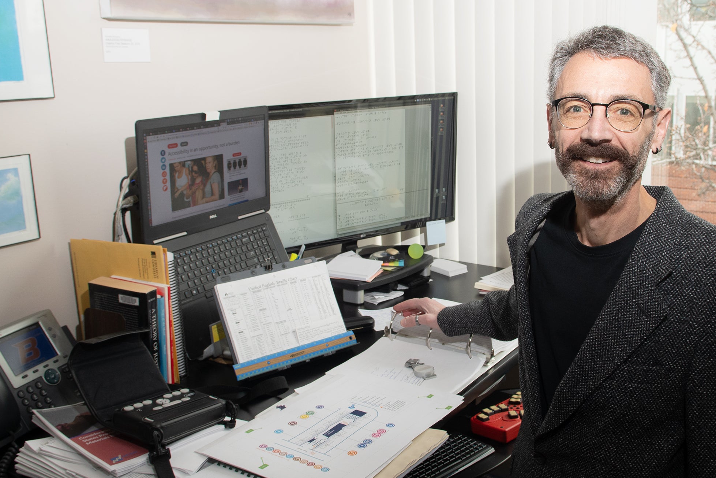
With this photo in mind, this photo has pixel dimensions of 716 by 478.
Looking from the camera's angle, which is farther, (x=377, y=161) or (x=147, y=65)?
(x=377, y=161)

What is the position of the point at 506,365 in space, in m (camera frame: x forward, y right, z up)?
(1.50, 0.34, -0.29)

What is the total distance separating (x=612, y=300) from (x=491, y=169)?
1377mm

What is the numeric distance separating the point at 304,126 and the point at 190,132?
445mm

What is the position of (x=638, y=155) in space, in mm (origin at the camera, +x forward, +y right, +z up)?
(1051, 457, 136)

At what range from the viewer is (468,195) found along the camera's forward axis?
7.94 feet

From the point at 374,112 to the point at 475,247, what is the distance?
0.67 meters

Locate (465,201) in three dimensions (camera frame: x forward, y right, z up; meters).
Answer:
(2.43, 0.40, 0.14)

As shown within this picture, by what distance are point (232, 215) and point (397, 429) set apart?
0.80 metres

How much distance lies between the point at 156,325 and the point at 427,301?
0.61 meters

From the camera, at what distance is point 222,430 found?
4.13 ft

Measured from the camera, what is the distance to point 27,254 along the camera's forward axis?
1.62m

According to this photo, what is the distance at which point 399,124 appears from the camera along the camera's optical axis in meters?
2.17

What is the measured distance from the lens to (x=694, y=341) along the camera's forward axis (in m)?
0.94

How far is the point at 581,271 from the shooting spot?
113cm

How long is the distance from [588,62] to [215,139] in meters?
0.96

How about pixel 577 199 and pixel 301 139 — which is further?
pixel 301 139

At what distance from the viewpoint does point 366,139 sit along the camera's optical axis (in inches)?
83.4

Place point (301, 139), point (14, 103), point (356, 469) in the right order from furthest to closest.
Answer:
point (301, 139) > point (14, 103) > point (356, 469)

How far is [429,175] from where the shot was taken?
2.26 metres

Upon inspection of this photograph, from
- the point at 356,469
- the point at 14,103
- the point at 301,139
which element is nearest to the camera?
the point at 356,469

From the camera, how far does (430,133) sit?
2229mm

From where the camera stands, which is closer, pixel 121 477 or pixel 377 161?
pixel 121 477
